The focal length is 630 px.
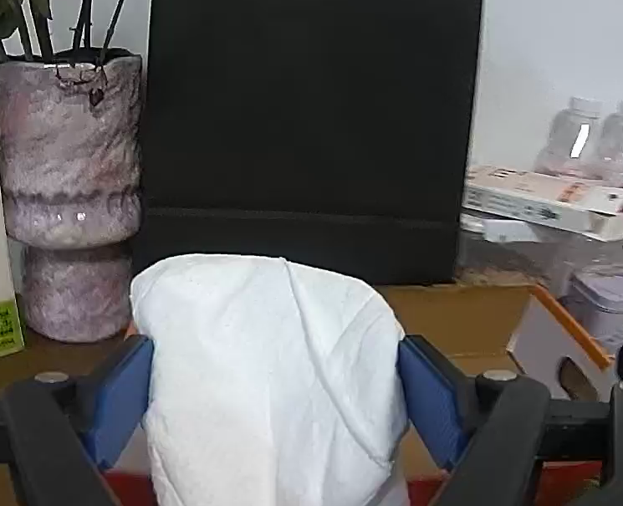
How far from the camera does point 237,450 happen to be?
12.6cm

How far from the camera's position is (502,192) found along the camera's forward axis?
20.15 inches

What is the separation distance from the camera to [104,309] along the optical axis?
514 mm

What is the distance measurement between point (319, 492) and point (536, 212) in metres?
0.425

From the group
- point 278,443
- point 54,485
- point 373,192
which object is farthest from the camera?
point 373,192

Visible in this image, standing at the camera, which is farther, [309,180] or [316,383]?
[309,180]

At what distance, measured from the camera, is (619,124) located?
590 millimetres

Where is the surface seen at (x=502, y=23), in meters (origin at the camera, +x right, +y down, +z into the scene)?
(0.188, -0.219, 0.558)

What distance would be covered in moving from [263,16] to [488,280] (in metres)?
0.289

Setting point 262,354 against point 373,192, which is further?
point 373,192

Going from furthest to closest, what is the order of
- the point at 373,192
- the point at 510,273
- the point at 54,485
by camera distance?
1. the point at 510,273
2. the point at 373,192
3. the point at 54,485

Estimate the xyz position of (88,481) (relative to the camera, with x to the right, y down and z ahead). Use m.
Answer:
(-0.027, 0.029, 0.071)

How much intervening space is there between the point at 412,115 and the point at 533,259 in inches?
7.04

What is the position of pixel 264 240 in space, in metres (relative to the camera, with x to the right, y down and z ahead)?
(-0.037, -0.010, 0.493)

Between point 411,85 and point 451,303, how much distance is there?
0.604 ft

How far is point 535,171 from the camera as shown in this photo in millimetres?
618

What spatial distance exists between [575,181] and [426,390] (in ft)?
1.579

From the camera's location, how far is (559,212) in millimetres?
487

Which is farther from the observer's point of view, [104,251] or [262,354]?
[104,251]

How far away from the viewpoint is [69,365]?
1.587ft

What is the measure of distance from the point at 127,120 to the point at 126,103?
0.58 inches

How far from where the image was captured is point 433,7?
0.434 meters

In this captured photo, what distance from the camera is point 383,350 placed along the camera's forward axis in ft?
0.493
